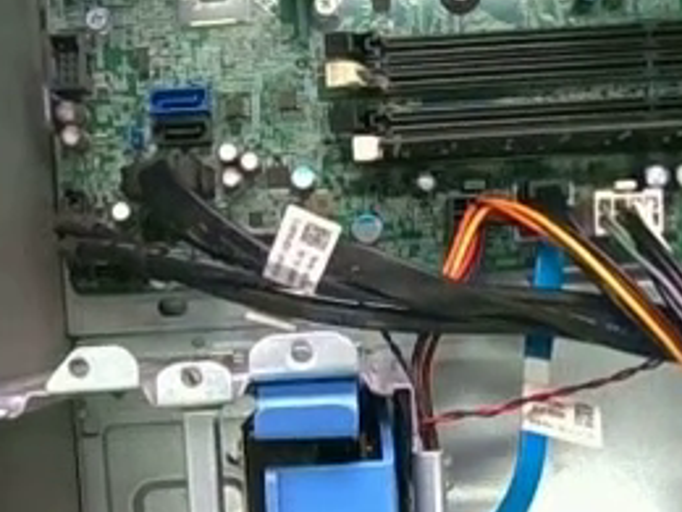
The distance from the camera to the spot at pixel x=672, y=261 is 0.26 meters.
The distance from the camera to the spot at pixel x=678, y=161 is 0.30 meters.
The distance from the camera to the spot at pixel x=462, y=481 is 0.32 meters.
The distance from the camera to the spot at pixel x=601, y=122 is 0.30 meters.
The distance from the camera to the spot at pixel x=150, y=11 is 0.31 meters.
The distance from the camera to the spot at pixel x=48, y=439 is 0.29 meters.
